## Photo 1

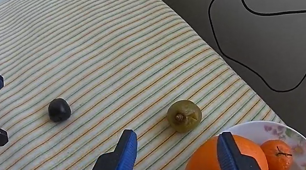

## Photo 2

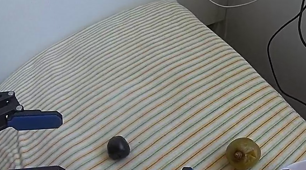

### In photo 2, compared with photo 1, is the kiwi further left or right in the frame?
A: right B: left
A

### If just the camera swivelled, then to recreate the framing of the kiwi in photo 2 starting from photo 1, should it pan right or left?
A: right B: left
B

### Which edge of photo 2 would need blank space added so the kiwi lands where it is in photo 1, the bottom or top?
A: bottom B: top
A

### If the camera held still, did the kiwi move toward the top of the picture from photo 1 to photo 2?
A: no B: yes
A

